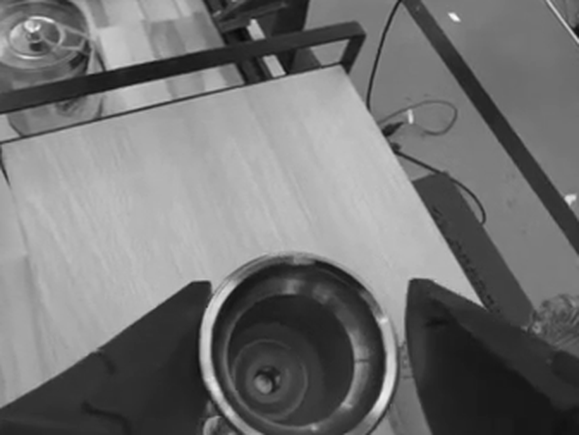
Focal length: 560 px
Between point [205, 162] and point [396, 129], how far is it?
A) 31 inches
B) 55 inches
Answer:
B
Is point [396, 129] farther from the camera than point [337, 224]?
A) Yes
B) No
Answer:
A
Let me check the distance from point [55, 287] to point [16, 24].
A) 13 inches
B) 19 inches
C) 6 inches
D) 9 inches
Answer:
D
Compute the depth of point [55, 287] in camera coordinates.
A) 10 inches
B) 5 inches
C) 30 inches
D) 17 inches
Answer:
A
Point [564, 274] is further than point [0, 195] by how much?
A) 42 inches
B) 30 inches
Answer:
A
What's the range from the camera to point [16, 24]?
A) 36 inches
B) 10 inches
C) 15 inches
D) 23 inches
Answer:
C
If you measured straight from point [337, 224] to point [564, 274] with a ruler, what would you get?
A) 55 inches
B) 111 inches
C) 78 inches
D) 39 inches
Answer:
A
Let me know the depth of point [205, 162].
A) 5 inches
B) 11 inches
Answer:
B
